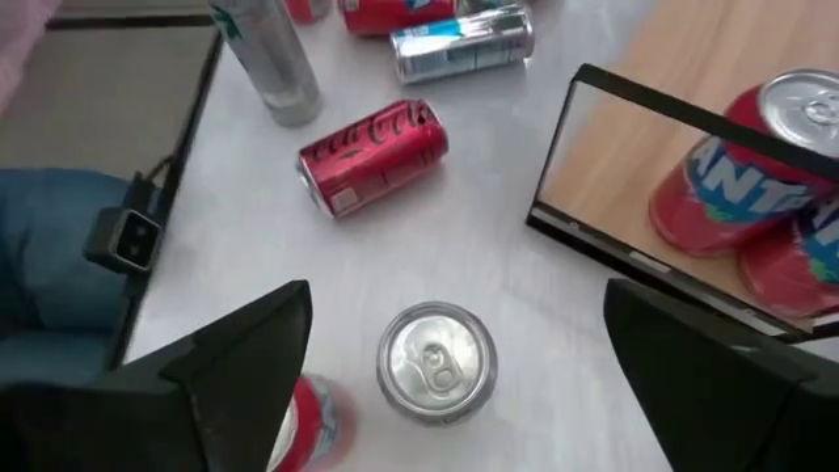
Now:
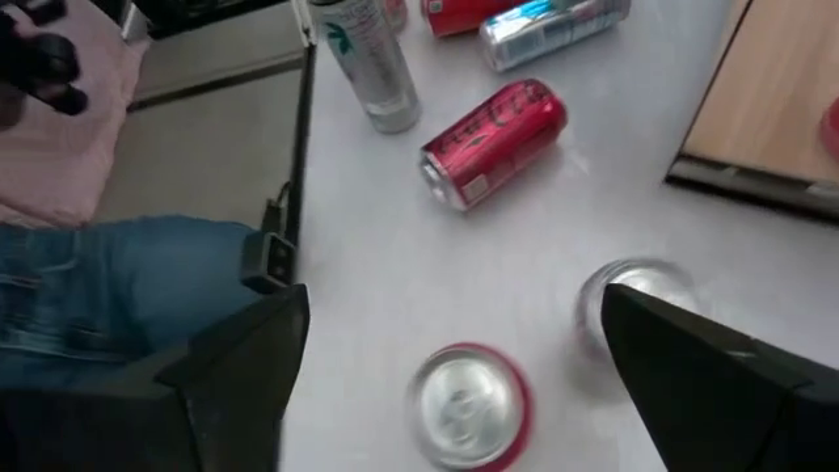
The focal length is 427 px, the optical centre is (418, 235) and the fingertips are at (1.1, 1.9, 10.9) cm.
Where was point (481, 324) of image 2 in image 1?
[330, 333]
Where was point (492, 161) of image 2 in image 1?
[362, 177]
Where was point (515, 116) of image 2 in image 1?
[393, 136]
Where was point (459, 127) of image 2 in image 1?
[337, 137]
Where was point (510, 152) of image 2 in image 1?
[382, 172]
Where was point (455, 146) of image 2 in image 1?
[329, 155]
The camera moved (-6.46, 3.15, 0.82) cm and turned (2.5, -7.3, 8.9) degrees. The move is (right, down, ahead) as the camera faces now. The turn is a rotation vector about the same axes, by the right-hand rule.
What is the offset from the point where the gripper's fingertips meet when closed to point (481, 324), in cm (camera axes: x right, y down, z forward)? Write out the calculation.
In image 1: (330, 333)
Lens distortion: small
Corrected for the turn = (330, 333) rotated by (-2.5, 7.3, -8.9) degrees = (402, 359)
Shift in x = 402 − 481 = -79 px
Pixels from centre = 402 − 418 = -16 px
Depth = (focal length × move right − pixels from centre × move ahead) / shift = (427 × (-6.46) − (-16) × 0.82) / (-79) = (-2758.42 − (-13.12)) / (-79) = -2745.3 / (-79) = 34.8 cm
Right of the camera = (x − centre x) × depth / focal length = (481 − 418) × 34.8 / 427 = 5.1 cm
Down from the camera = (y − centre y) × depth / focal length = (324 − 235) × 34.8 / 427 = 7.3 cm
From the fingertips = (right, down, depth) − fingertips = (5.1, 7.3, 34.8) − (1.1, 1.9, 10.9) = (4.0, 5.4, 23.9) cm
Between the fingers? no
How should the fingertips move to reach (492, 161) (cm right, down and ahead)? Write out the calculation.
In image 1: (362, 177)
Lens distortion: small
Corrected for the turn = (362, 177) rotated by (-2.5, 7.3, -8.9) degrees = (410, 201)
Shift in x = 410 − 492 = -82 px
Pixels from centre = 410 − 418 = -8 px
Depth = (focal length × move right − pixels from centre × move ahead) / shift = (427 × (-6.46) − (-8) × 0.82) / (-82) = (-2758.42 − (-6.56)) / (-82) = -2751.86 / (-82) = 33.6 cm
Right of the camera = (x − centre x) × depth / focal length = (492 − 418) × 33.6 / 427 = 5.8 cm
Down from the camera = (y − centre y) × depth / focal length = (161 − 235) × 33.6 / 427 = -5.8 cm
From the fingertips = (right, down, depth) − fingertips = (5.8, -5.8, 33.6) − (1.1, 1.9, 10.9) = (4.7, -7.7, 22.7) cm
Between the fingers? no
